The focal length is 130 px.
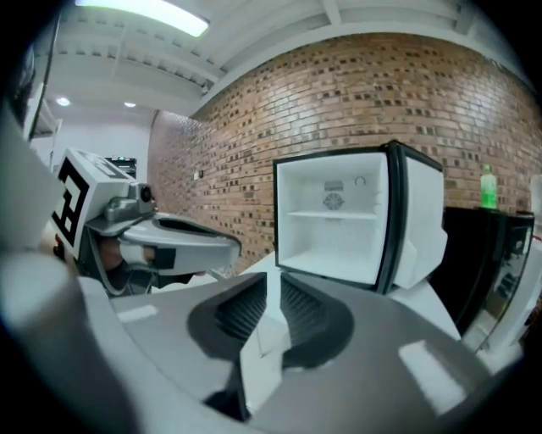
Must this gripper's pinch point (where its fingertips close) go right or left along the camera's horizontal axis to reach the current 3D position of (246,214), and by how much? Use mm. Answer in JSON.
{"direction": "left", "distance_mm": 233}

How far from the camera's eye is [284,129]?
0.853 m

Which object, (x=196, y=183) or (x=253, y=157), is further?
(x=196, y=183)

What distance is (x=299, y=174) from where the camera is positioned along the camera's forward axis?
59.3 centimetres

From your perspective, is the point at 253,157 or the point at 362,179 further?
the point at 253,157

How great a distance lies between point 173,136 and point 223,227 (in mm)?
2707

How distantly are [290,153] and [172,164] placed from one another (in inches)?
108.08

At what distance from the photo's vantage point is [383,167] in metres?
0.299

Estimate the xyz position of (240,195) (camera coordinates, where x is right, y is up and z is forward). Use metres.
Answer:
(-0.291, 0.159, 1.166)

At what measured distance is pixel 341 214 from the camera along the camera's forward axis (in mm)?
435

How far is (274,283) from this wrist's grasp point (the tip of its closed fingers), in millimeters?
441

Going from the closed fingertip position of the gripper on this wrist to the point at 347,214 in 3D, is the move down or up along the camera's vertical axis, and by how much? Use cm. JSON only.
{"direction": "up", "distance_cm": 4.4}

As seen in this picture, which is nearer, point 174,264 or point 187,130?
point 174,264

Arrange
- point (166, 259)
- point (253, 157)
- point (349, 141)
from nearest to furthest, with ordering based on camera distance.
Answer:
point (166, 259) < point (349, 141) < point (253, 157)

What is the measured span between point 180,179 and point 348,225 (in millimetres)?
2560

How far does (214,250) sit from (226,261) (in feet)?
0.061

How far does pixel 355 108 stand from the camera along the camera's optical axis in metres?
0.576

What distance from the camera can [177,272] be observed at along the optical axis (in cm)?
8.5

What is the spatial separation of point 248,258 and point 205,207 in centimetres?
89.3

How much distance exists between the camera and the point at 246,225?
46.05 inches

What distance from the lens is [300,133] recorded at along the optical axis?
0.799m

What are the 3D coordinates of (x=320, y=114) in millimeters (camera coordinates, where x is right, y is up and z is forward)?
(325, 654, 702)

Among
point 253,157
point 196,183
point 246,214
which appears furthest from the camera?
point 196,183

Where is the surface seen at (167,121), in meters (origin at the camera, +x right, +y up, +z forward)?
(-3.004, 2.602, 2.560)

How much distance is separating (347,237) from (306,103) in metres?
0.923

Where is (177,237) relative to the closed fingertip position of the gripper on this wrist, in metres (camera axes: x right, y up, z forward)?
(-0.070, 0.032, -0.018)

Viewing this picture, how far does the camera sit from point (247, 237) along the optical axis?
3.874 ft
